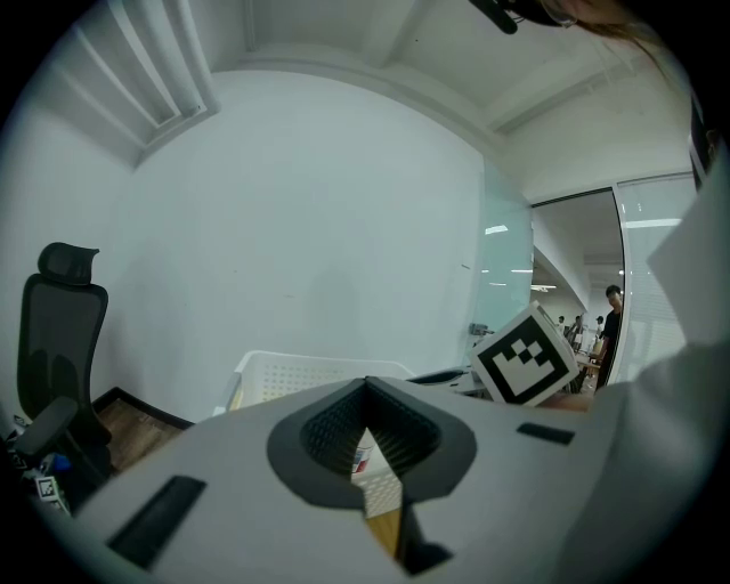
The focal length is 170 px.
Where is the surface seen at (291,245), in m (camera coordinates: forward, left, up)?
(0.746, 0.339, 0.218)

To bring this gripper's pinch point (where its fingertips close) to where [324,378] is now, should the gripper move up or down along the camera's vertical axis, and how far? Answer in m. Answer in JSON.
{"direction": "down", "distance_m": 0.131}

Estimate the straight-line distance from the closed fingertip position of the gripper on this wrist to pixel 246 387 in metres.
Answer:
0.26

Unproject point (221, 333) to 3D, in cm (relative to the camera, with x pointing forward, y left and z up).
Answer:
(67.4, 68.4, -19.5)

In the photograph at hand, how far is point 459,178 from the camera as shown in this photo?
1.01m

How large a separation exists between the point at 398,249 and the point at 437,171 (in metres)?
0.64

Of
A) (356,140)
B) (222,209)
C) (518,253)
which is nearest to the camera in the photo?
(222,209)

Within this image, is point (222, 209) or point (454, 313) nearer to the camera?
point (222, 209)

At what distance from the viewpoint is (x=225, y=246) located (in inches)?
25.55

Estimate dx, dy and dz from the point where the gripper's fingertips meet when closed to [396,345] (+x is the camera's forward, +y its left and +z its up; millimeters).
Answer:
(852, -174, -249)

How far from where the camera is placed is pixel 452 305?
42.09 inches

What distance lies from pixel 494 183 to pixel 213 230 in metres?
1.93

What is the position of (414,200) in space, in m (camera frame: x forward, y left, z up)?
(0.917, -0.291, 0.544)

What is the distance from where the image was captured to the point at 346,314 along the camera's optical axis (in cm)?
85.5

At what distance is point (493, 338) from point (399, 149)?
1.18m

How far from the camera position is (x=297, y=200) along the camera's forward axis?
729 mm

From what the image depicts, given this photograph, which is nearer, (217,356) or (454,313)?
(217,356)

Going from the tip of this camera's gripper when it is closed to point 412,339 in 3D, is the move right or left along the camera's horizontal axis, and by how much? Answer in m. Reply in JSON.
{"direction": "right", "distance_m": 0.276}

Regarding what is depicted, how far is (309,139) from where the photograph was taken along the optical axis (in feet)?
2.31

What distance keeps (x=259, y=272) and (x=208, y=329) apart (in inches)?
15.28

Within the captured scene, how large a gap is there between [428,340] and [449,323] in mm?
200

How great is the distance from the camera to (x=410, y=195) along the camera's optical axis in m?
0.91

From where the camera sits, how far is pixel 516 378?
0.10m

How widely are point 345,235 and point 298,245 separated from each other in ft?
0.75

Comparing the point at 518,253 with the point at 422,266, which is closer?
the point at 422,266

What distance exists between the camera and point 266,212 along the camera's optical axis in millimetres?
693

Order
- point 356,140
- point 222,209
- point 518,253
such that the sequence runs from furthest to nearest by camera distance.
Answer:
point 518,253 > point 356,140 > point 222,209
